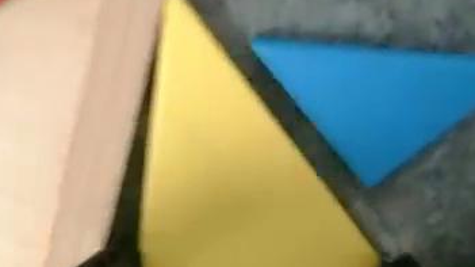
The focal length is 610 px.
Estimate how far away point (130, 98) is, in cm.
10.8
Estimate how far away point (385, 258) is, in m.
0.127
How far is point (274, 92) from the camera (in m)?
0.116
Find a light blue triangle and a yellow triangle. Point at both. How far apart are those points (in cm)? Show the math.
Light blue triangle: pixel (385, 99), depth ≈ 10.9 cm
Yellow triangle: pixel (229, 233), depth ≈ 11.3 cm
Difference across the image ≈ 3.7 cm
Depth difference = 11.3 − 10.9 = 0.4 cm
Straight-line distance = √(difference across the image² + depth difference²) = √(3.7² + 0.4²) = 3.7 cm
